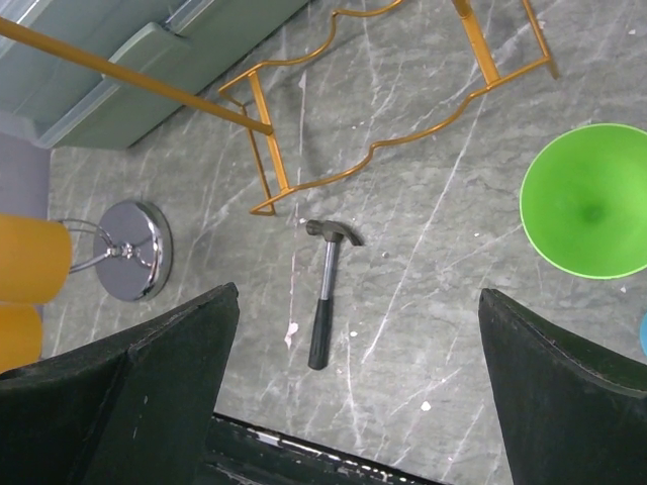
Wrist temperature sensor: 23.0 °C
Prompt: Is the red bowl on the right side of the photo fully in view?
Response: The bowl is green, and it's cut off.

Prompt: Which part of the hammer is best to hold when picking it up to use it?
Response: Handle

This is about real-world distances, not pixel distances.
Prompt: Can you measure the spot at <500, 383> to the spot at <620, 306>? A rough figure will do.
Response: 0.31 metres

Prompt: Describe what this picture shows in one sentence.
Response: A gripper's two dark fingers are above a grey marbled surface with a hammer, a gold-coloured wavy frame, a green bowl and a round shiny metal base with orange items beside it.

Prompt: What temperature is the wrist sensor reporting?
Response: The wrist sensor reports 23.0 °C.

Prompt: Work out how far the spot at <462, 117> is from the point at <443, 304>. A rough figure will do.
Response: 0.19 metres

